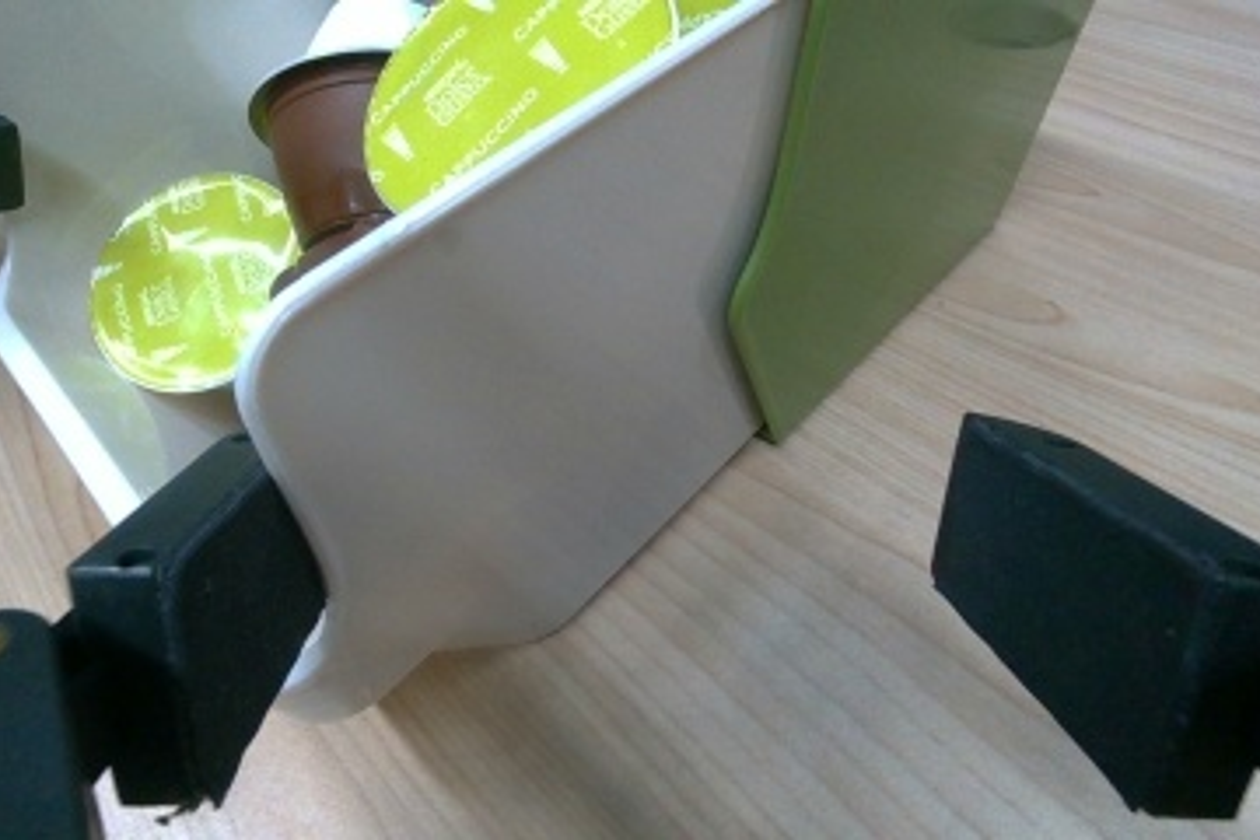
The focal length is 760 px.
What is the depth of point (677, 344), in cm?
11.6
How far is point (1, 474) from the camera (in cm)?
20.6
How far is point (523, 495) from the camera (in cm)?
10.3
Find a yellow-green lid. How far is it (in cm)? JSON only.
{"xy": [197, 253], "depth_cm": 16.2}
